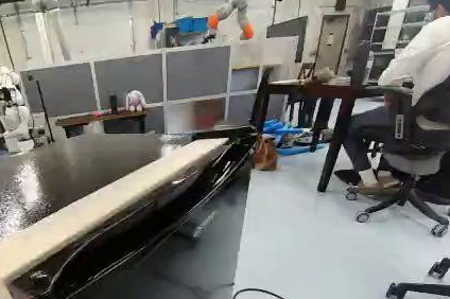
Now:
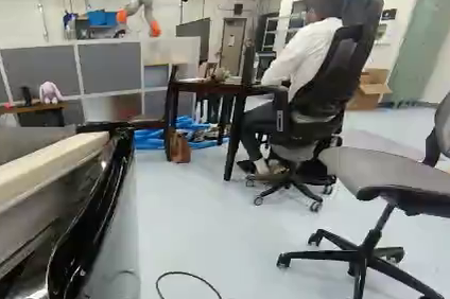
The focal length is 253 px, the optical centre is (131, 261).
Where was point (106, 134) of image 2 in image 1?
[226, 140]
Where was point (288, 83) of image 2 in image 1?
[410, 84]
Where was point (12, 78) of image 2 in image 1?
[102, 88]
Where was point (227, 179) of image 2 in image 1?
[322, 190]
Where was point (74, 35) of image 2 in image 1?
[164, 43]
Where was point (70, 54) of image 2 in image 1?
[158, 62]
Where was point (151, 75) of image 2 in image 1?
[238, 79]
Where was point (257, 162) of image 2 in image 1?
[363, 173]
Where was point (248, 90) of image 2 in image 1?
[360, 92]
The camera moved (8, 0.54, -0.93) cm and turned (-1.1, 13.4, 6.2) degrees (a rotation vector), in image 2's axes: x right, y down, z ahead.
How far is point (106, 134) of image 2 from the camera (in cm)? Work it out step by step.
Same point in image 1: (226, 140)
Lens distortion: small
With the camera's turn undone = (226, 140) rotated by (1.1, -13.4, -6.2) degrees = (151, 134)
Parallax in x = 151 - 106 = 45 px
Pixels from centre = 151 - 131 = 20 px
Depth = (focal length * move right - pixels from centre * move ahead) / parallax = (253 * 8 - 20 * (-0.93)) / 45 = (2024 - (-18.6)) / 45 = 2042.6 / 45 = 45.4 cm
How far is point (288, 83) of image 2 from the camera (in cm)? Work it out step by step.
Same point in image 1: (410, 84)
Lens distortion: too large to triangulate
Depth by eye ~ 163.1 cm
